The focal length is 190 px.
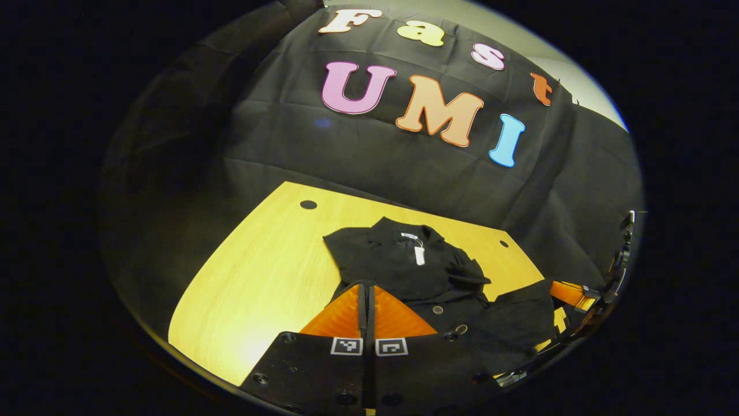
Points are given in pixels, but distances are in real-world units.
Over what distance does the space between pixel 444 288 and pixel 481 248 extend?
356 mm

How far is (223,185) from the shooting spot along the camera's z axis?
0.695 meters

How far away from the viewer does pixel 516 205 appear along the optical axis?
721mm

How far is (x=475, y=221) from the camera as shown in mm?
821

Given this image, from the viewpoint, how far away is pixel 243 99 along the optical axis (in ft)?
1.769

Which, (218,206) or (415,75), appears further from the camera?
(218,206)

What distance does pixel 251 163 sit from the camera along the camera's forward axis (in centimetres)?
71.1

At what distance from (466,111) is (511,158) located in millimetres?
332

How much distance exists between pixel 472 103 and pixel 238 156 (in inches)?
42.80

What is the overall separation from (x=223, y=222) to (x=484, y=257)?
1.164m

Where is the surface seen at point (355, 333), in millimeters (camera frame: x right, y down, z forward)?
(-7, 73, 75)

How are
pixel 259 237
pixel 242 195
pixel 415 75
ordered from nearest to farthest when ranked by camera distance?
1. pixel 259 237
2. pixel 415 75
3. pixel 242 195

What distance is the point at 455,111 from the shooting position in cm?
57.4

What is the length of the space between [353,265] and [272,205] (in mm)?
310

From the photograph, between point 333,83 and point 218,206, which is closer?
point 333,83

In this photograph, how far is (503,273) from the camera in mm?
442

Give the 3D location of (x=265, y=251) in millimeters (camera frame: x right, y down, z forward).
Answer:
(-208, 92, 316)

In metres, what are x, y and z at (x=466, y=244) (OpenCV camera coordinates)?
(0.339, 0.133, 0.561)

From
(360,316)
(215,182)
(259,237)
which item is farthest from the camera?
(215,182)

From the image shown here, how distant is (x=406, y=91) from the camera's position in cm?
56.0

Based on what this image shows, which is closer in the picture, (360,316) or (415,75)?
(360,316)

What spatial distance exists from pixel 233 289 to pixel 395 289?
279 mm

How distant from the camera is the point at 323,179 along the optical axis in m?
0.773
